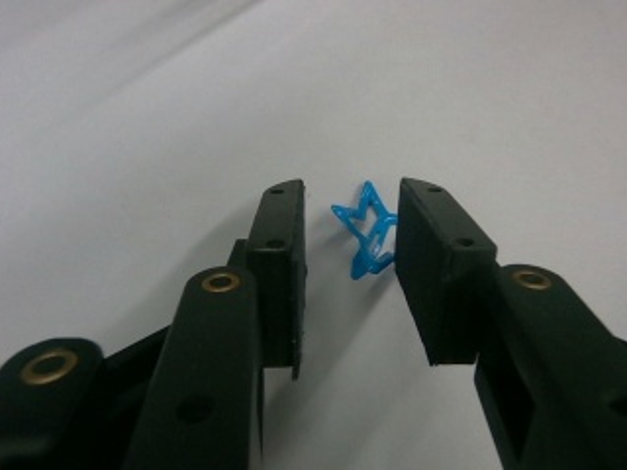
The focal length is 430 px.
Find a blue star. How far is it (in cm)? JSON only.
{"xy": [363, 230], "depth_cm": 11.9}
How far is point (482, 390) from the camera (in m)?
0.075
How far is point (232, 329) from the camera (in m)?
0.062
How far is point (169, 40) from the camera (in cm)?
13.0
